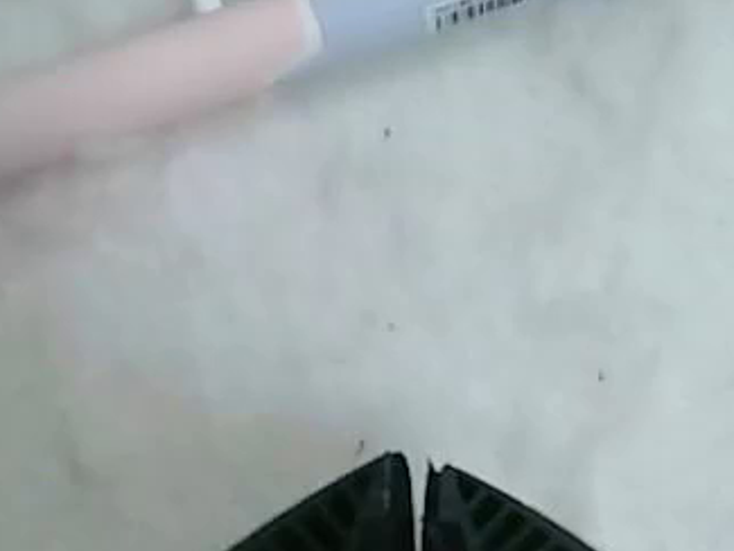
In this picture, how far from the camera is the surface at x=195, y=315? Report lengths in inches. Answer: Roughly 6.2 inches.
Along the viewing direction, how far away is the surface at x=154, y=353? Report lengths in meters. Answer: Roughly 0.156 meters.
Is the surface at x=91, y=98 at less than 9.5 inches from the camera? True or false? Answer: True.
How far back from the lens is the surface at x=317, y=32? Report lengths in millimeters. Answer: Roughly 156 millimeters.
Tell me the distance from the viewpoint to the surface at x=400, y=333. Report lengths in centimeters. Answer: Roughly 15.4 centimeters.
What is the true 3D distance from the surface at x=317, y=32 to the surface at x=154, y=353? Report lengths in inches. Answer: Roughly 2.1 inches.
